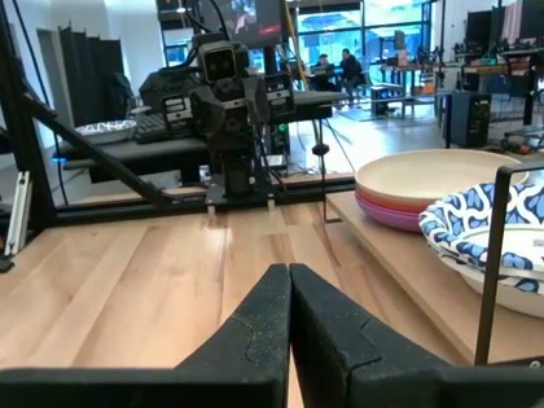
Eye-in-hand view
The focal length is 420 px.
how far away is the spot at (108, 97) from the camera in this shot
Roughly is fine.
Approx. 571 centimetres
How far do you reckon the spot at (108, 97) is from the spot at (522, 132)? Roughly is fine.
Approx. 518 centimetres
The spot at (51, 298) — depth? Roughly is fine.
Approx. 50 centimetres
